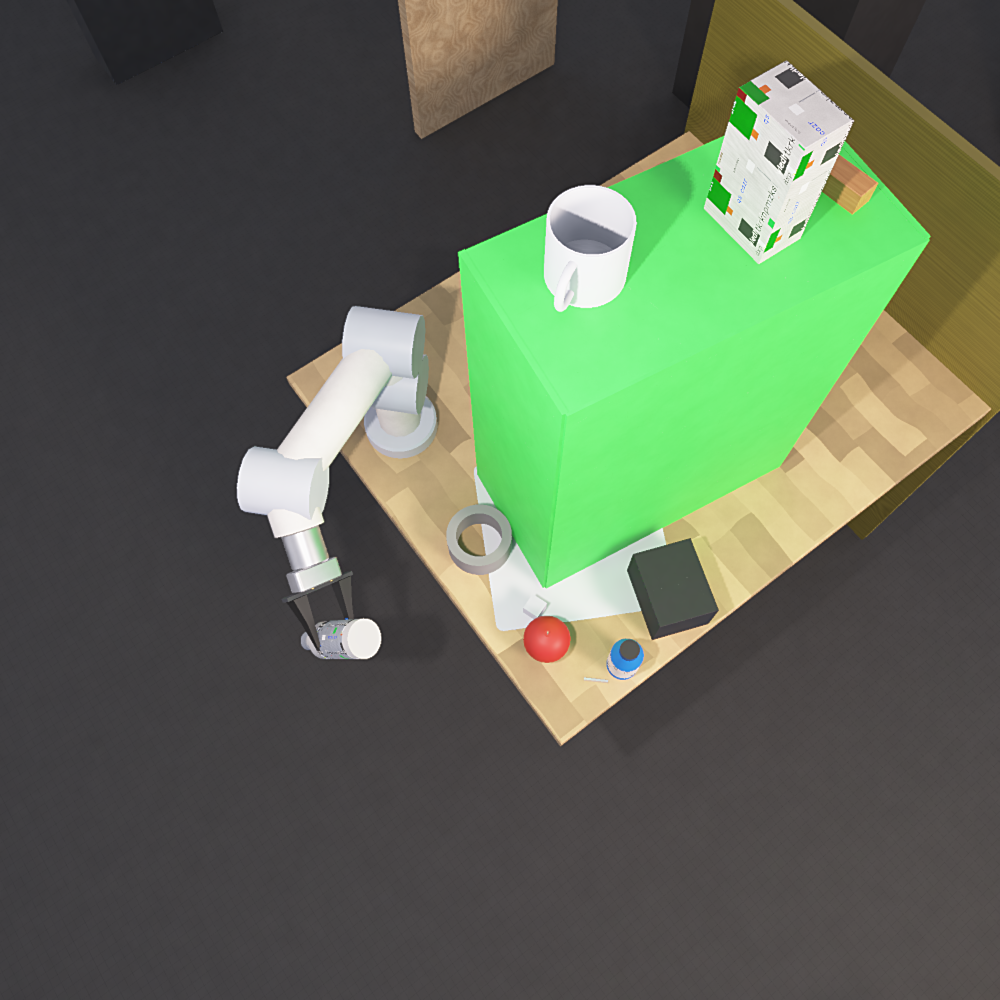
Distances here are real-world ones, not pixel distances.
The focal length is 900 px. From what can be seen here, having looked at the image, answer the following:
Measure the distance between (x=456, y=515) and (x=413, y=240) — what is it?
1.35 metres

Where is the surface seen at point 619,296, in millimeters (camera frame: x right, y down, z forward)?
(131, -223, 981)

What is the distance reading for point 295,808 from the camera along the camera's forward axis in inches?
78.18

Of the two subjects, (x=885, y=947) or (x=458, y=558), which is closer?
(x=458, y=558)

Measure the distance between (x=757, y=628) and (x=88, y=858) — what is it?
1.59 meters

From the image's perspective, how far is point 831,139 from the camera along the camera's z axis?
85.3cm

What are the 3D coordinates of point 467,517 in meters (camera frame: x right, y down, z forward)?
(-0.054, 0.029, 1.488)

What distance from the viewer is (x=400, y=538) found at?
222.9 cm

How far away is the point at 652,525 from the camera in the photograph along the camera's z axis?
58.09 inches

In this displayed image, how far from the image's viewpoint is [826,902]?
6.236ft

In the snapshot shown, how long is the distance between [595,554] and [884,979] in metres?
1.17

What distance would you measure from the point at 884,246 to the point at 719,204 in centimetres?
19.2

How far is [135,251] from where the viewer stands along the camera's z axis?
8.457ft

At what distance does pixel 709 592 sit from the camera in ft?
4.57

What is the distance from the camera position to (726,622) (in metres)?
2.14

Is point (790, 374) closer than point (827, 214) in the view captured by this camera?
No

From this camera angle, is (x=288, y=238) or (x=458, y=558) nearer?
(x=458, y=558)
